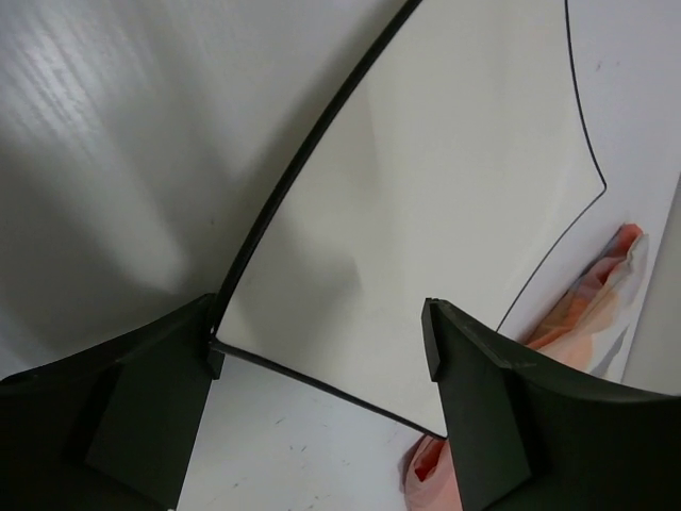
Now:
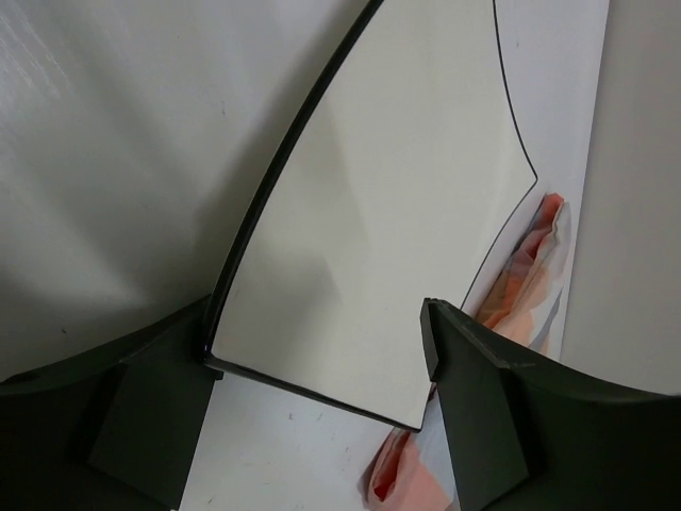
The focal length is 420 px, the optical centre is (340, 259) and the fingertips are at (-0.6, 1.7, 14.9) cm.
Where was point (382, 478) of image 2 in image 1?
[423, 461]
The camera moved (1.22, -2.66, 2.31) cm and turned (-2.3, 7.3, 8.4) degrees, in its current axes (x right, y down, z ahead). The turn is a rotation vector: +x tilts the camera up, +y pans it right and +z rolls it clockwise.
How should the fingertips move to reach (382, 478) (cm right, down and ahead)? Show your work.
In image 1: (423, 461)
Lens distortion: small
Without the rotation = (423, 461) rotated by (2.3, -7.3, -8.4) degrees = (394, 427)
Shift in y = 427 − 478 = -51 px
Pixels from centre = 427 − 259 = 168 px
Depth = (focal length × move down − pixels from centre × move ahead) ÷ shift = (420 × (-2.66) − 168 × 2.31) ÷ (-51) = (-1117.2 − 388.08) ÷ (-51) = -1505.28 ÷ (-51) = 29.5 cm
Right of the camera ≈ 3.0 cm
Down from the camera ≈ 15.5 cm
Offset = (right, down, depth) − fingertips = (3.0, 15.5, 29.5) − (-0.6, 1.7, 14.9) = (3.6, 13.8, 14.6) cm
Is that point where the fingertips would close? no
